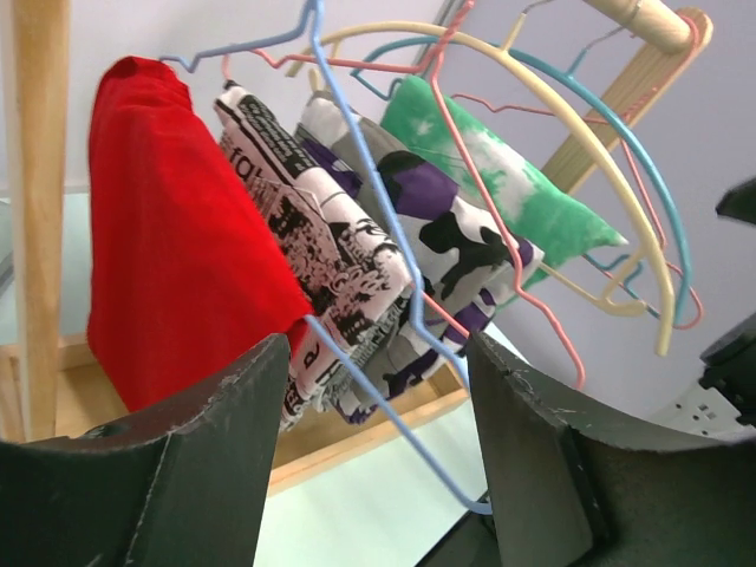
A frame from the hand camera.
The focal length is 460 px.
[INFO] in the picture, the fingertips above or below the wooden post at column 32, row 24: Below.
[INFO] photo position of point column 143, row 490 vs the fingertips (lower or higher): Lower.
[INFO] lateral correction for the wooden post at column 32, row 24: Left.
